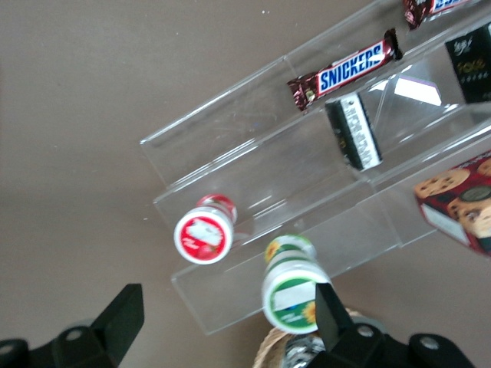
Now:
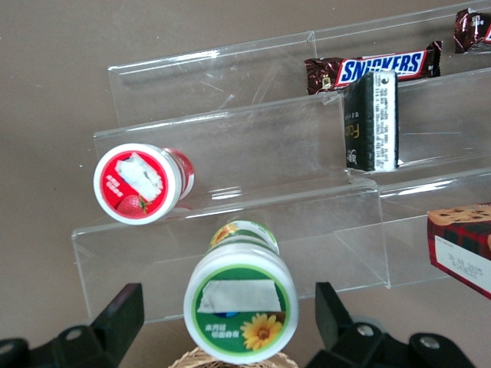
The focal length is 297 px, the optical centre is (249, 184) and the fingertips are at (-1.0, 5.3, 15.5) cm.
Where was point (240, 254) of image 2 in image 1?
[287, 271]
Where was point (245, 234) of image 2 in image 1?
[287, 250]
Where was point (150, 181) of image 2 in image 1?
[212, 233]
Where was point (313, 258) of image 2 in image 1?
[339, 244]
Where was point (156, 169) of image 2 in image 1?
[213, 223]
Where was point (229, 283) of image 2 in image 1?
[287, 290]
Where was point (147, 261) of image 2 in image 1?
[227, 280]
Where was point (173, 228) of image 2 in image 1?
[236, 254]
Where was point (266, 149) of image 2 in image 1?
[281, 169]
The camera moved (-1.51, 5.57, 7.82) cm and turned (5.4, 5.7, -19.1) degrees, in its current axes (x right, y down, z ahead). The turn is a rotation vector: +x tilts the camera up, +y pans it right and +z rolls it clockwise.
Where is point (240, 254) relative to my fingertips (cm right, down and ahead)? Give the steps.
Same point in image 1: (287, 271)
Lens distortion: small
With the camera's turn undone = (287, 271) rotated by (-5.4, -5.7, 19.1) degrees = (222, 305)
Shift in y = 305 - 254 = 51 px
Pixels from centre = 305 - 184 = 121 px
Depth = (focal length * move down - pixels from centre * move ahead) / shift = (297 * 5.57 - 121 * 7.82) / 51 = (1654.29 - 946.22) / 51 = 708.07 / 51 = 13.9 cm
Right of the camera = (x - centre x) * depth / focal length = (240 - 249) * 13.9 / 297 = -0.4 cm
Down from the camera = (y - centre y) * depth / focal length = (254 - 184) * 13.9 / 297 = 3.3 cm
From the fingertips = (right, down, depth) - fingertips = (-0.4, 3.3, 13.9) - (-1.0, 5.3, 15.5) = (0.6, -2.0, -1.6) cm
Between the fingers? no
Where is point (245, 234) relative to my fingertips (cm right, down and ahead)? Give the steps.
Same point in image 1: (287, 250)
Lens distortion: small
With the camera's turn undone = (287, 250) rotated by (-5.4, -5.7, 19.1) degrees = (230, 283)
Shift in y = 283 - 234 = 49 px
Pixels from centre = 283 - 184 = 99 px
Depth = (focal length * move down - pixels from centre * move ahead) / shift = (297 * 5.57 - 99 * 7.82) / 49 = (1654.29 - 774.18) / 49 = 880.11 / 49 = 18.0 cm
Right of the camera = (x - centre x) * depth / focal length = (245 - 249) * 18.0 / 297 = -0.2 cm
Down from the camera = (y - centre y) * depth / focal length = (234 - 184) * 18.0 / 297 = 3.0 cm
From the fingertips = (right, down, depth) - fingertips = (-0.2, 3.0, 18.0) - (-1.0, 5.3, 15.5) = (0.8, -2.3, 2.5) cm
Between the fingers? no
